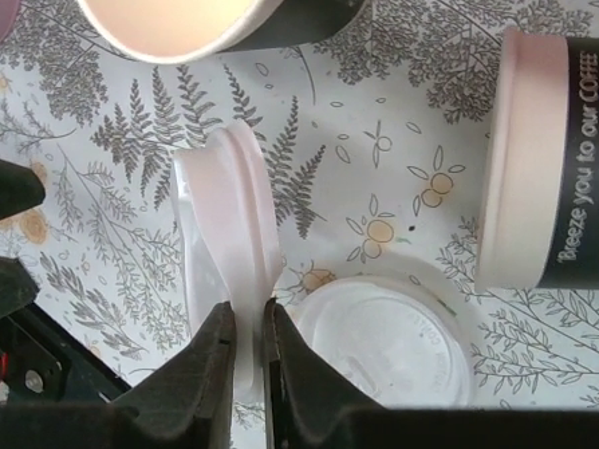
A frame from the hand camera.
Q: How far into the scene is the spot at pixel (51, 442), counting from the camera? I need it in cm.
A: Its depth is about 3.1 cm.
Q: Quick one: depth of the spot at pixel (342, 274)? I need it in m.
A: The camera is 0.272 m from the spot at pixel (342, 274).
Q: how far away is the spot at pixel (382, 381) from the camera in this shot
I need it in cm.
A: Depth: 26.0 cm.
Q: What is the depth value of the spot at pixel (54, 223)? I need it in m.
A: The depth is 0.359 m.
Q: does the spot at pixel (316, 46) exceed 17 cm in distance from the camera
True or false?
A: true
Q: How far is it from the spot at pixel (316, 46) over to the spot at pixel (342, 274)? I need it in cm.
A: About 11.2 cm.
